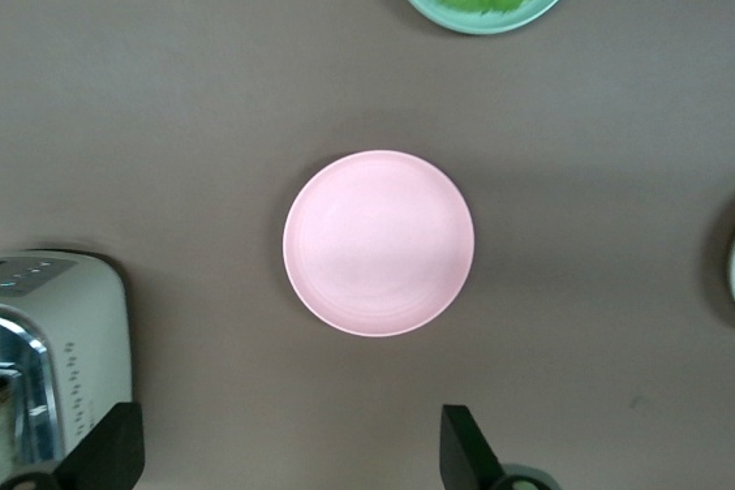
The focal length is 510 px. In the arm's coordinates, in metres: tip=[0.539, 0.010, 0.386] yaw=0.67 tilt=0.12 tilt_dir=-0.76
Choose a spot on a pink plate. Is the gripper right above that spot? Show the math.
Pink plate: at (378, 228)
Going straight down, the gripper lands at: (307, 228)
Offset right in the picture ≈ 0.076 m
Offset up in the picture ≈ -0.001 m
Picture right, in the arm's axes = (cos(yaw), sin(yaw)) = (cos(0.67), sin(0.67)) = (0.784, 0.621)
Picture up, in the arm's axes = (-sin(yaw), cos(yaw)) = (-0.621, 0.784)
Move = offset right * picture right + offset up * picture up = 0.076 * (0.784, 0.621) + (-0.001) * (-0.621, 0.784) = (0.060, 0.046) m
New position = tip + move = (0.539, 0.010) + (0.060, 0.046) = (0.599, 0.056) m
Distance to move = sqrt(0.060^2 + 0.046^2) = 0.076 m
Lined up (within 0.02 m)? 0.076 >= 0.02, so no
